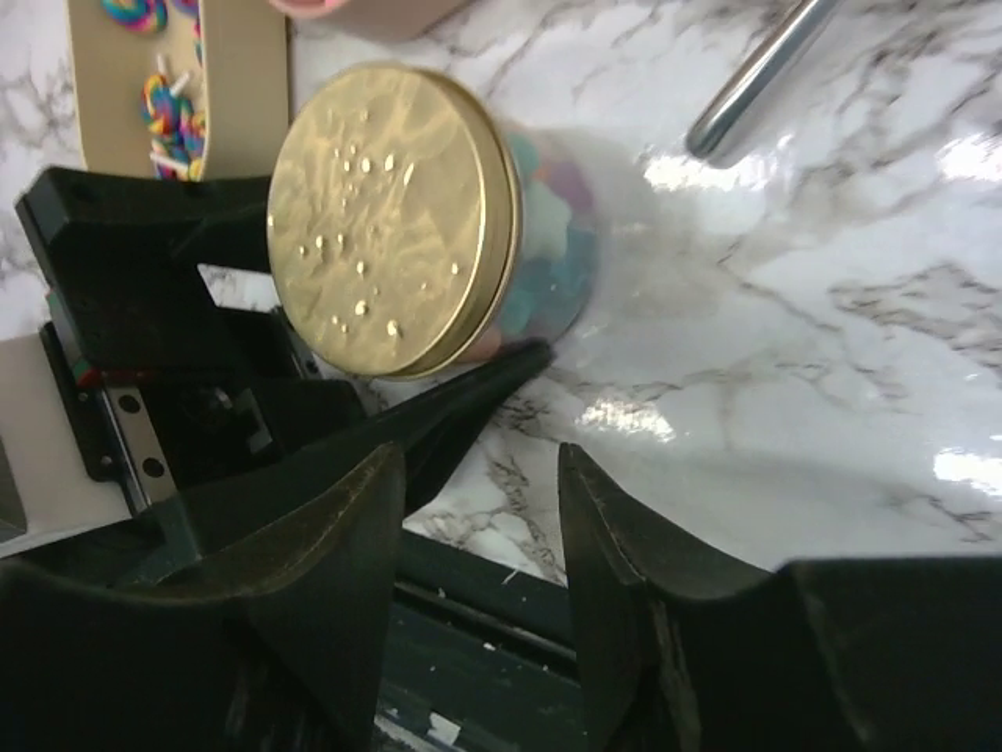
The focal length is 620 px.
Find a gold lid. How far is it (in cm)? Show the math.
Location: (395, 210)
Edge pixels: (393, 65), (393, 376)
Size in pixels = 376 − 65 = 311 px
Actual size ≈ 7.9 cm
Distance = focal length × actual size ÷ size in pixels = 620 × 7.9 ÷ 311 = 15.7 cm
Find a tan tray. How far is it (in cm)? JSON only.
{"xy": [238, 85], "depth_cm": 23.7}
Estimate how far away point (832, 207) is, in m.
0.16
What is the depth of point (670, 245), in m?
0.19
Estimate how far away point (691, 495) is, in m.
0.20
